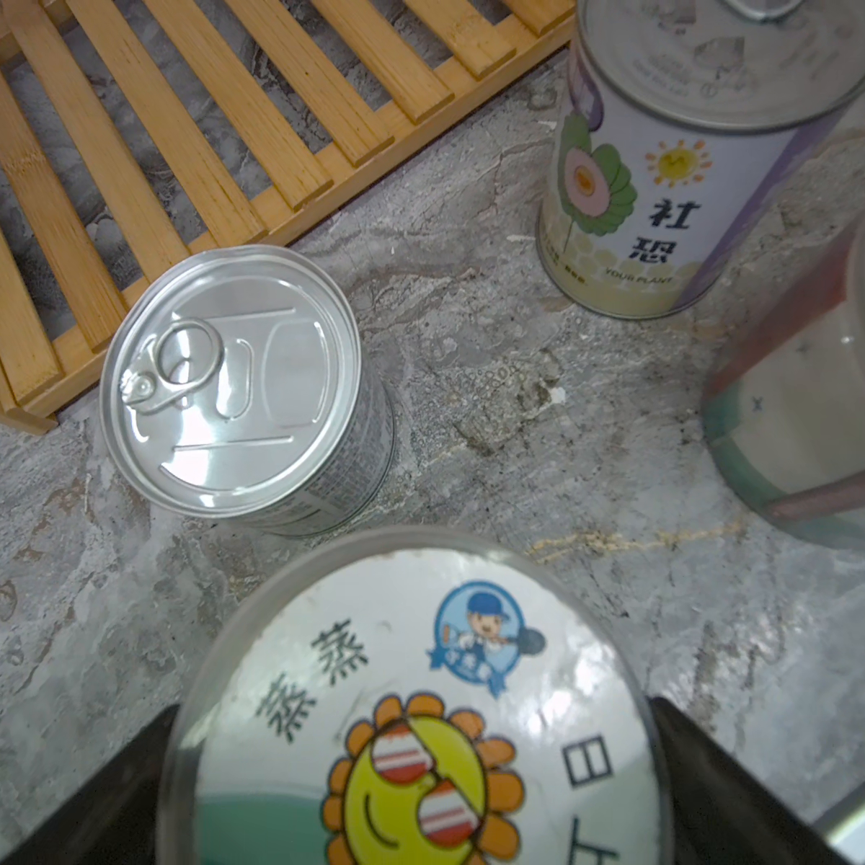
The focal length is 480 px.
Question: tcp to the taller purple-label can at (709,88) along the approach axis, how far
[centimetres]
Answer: Moving straight along its axis, the tool tip reaches the level of the taller purple-label can at (709,88) after 7 centimetres.

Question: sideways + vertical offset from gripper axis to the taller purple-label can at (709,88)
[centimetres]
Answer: To line the gripper up with the taller purple-label can at (709,88) in its own frame, it should move 7 centimetres right and 11 centimetres up.

